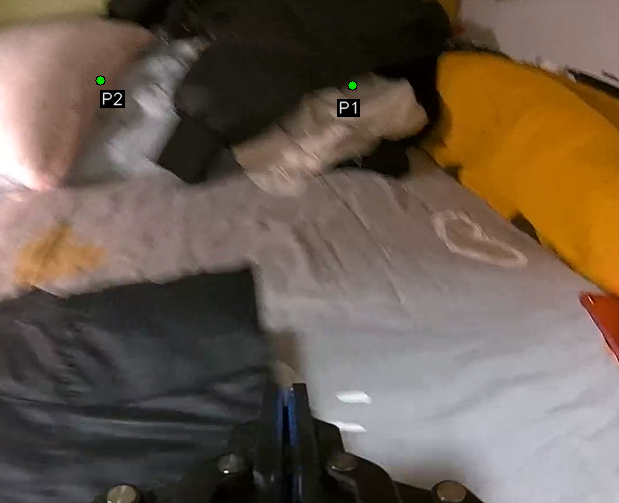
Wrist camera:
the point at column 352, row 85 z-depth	21 inches
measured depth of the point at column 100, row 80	20 inches
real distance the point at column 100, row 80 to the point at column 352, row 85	17 inches
